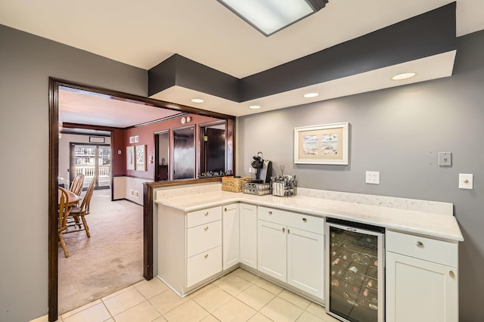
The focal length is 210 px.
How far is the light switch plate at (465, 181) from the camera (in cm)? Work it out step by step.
Endpoints: (465, 173), (465, 189)
Physical size ≈ 12.7 cm
Size in pixels = 189 - 173 = 16 px
Distance from the camera = focal length · physical size / size in pixels = 210 · 12.7 / 16 = 166.7 cm
